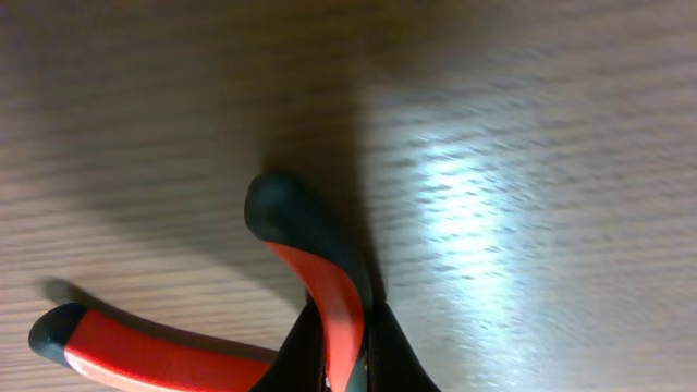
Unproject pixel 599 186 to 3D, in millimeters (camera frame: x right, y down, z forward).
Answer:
(51, -2, 71)

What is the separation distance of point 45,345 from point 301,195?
0.257 feet

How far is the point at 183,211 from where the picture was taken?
74 mm

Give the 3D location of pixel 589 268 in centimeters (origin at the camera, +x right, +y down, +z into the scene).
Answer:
(5.9, 1.8, 8.6)

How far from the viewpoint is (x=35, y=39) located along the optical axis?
0.053m

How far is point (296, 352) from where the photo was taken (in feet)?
0.215

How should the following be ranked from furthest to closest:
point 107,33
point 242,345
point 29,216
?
1. point 242,345
2. point 29,216
3. point 107,33

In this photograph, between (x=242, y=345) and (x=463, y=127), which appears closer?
(x=463, y=127)

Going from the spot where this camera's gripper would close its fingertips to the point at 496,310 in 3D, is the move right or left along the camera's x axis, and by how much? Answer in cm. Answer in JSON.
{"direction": "right", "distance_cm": 4.0}

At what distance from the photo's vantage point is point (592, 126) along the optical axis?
0.207ft

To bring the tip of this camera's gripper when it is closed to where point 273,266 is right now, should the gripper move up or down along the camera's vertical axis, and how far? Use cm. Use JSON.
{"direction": "up", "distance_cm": 1.7}

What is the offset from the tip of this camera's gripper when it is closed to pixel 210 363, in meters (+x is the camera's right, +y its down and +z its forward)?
(-0.039, 0.014, 0.005)

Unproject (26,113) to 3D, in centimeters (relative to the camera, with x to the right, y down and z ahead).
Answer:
(-5.6, -1.4, 6.0)

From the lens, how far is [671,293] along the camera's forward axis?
92 millimetres

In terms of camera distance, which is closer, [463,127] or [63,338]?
[463,127]

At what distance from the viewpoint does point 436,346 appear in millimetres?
106

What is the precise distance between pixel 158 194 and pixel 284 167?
2.7cm

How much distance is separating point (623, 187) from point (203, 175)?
3.32 inches

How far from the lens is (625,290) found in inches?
3.60

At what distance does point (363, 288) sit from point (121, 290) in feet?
0.202

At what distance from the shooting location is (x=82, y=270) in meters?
0.084

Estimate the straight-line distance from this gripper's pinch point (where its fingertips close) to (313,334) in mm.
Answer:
24

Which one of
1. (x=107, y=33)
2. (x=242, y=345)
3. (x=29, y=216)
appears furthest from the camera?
(x=242, y=345)

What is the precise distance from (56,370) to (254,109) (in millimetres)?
117

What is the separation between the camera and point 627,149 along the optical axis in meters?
0.066
